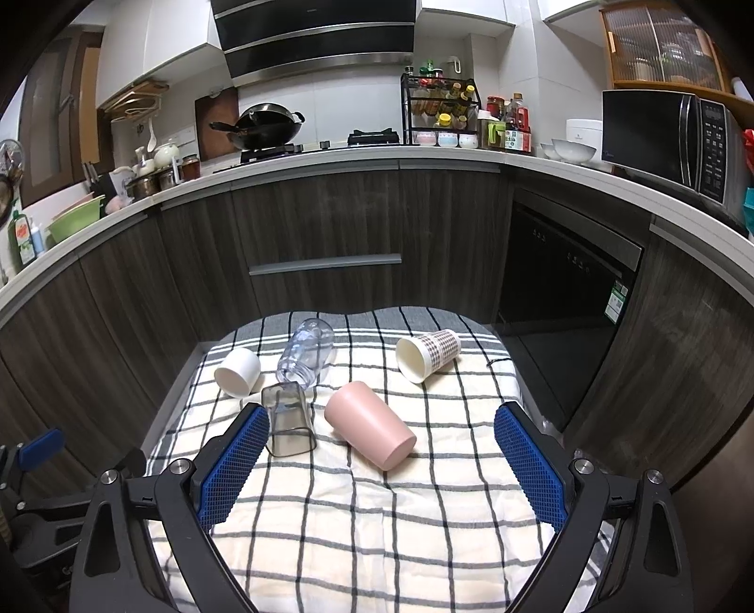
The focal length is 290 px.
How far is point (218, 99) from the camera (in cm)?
101.1
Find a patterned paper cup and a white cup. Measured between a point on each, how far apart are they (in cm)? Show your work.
Patterned paper cup: pixel (426, 354), depth ≈ 42.4 cm
White cup: pixel (237, 372), depth ≈ 40.4 cm
Offset across the image ≈ 28.9 cm
Depth offset = 42.4 - 40.4 = 2.0 cm
Distance = √(offset across the image² + depth offset²) = √(28.9² + 2.0²) = 29.0 cm
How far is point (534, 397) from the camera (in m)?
0.863
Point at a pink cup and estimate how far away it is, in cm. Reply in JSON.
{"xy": [370, 424], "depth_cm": 32.6}
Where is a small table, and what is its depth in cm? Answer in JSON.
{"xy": [509, 377], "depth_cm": 45.1}
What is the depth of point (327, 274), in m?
1.071
